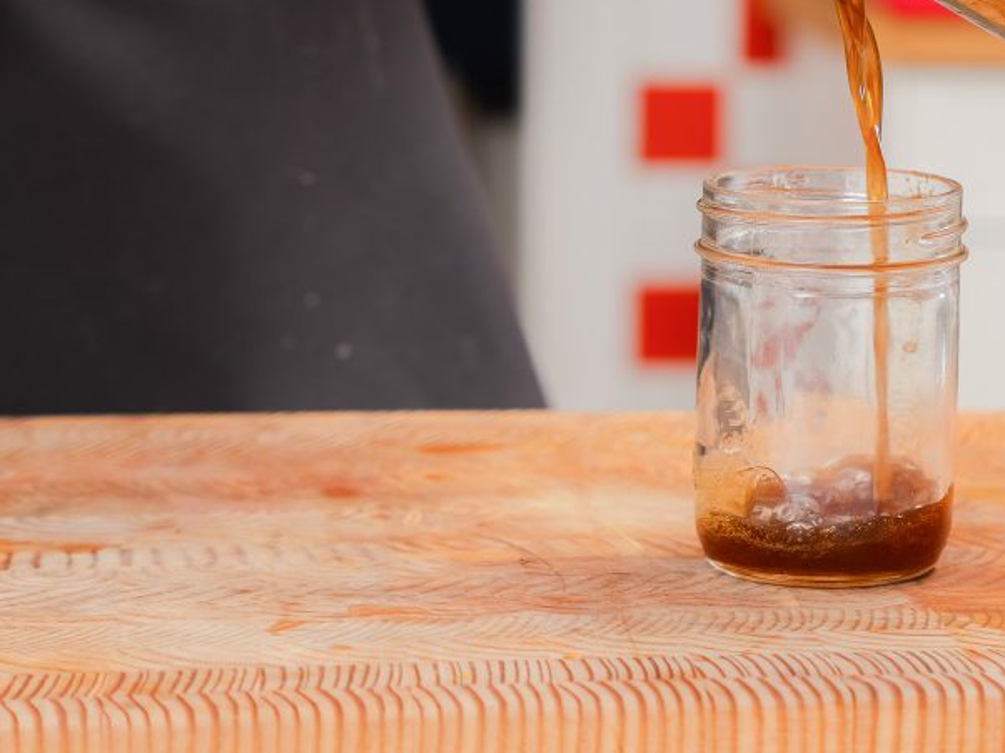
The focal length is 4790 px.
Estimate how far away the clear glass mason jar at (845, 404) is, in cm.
223.1
